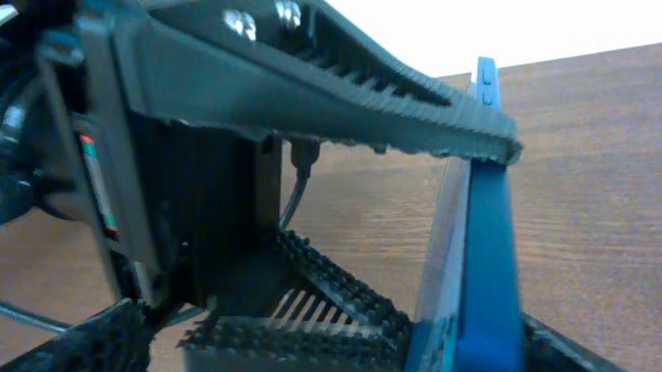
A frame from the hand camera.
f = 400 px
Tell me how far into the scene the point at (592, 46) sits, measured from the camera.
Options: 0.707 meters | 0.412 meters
0.412 meters
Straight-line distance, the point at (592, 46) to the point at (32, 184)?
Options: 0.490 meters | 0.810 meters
0.490 meters
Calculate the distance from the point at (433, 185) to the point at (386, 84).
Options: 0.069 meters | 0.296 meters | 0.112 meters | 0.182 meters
0.296 meters
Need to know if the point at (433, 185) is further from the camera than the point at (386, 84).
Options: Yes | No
Yes
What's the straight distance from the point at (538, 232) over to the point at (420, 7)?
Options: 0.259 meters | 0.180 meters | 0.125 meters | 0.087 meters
0.259 meters
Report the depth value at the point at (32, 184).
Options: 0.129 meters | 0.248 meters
0.129 meters
